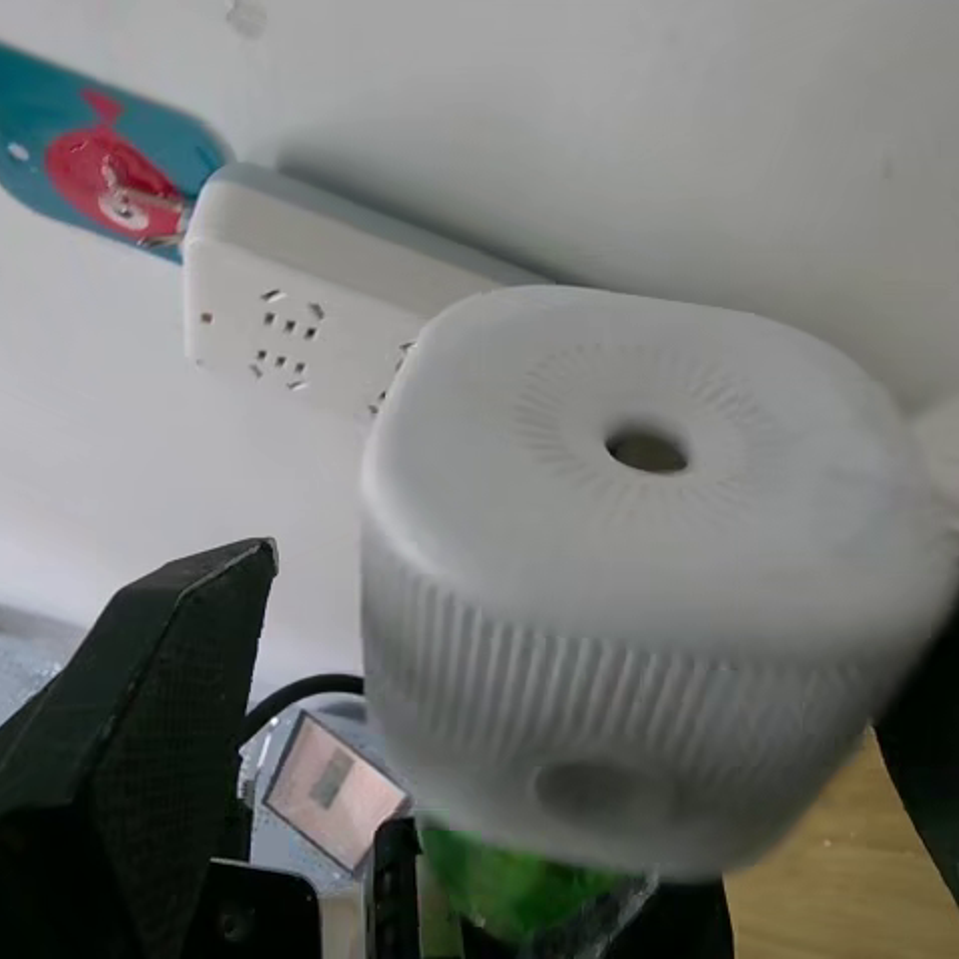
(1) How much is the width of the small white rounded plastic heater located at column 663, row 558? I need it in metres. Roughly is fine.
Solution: 0.05
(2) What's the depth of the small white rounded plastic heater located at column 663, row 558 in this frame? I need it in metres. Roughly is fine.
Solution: 0.07
